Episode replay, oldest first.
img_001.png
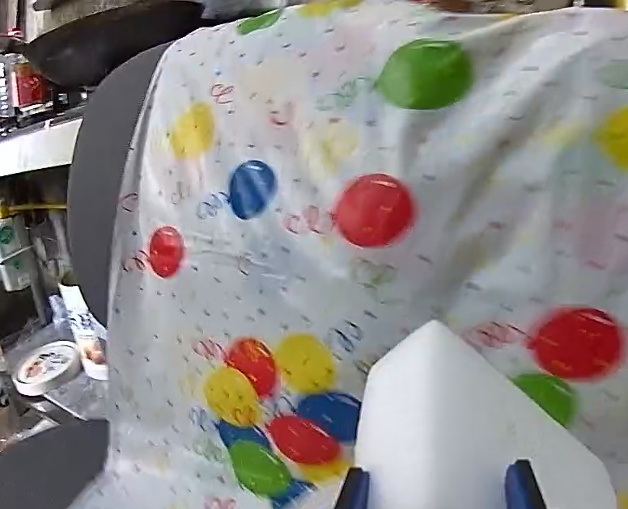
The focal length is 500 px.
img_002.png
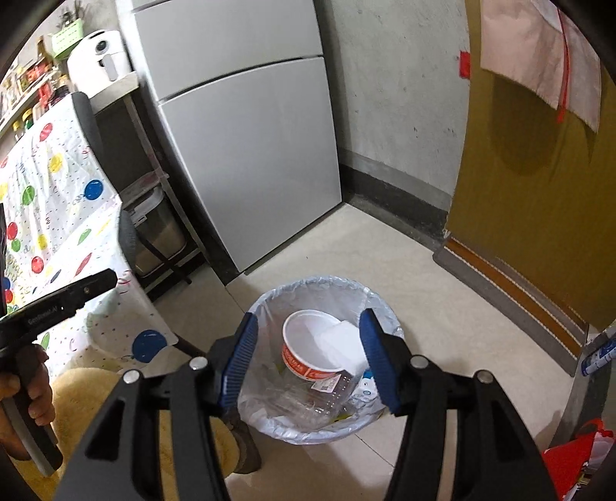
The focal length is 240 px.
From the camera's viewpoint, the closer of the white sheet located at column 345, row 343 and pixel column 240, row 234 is the white sheet located at column 345, row 343.
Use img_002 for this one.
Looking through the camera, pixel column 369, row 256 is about 0.78 m away.
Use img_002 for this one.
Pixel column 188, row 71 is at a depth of 0.35 m.
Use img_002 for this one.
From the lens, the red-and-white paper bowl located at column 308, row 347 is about 0.42 m away.
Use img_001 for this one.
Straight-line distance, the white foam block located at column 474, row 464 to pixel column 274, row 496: 0.27 m.
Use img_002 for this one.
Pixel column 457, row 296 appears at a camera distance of 0.62 m.
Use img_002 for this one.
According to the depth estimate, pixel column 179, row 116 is 0.40 m from the camera.
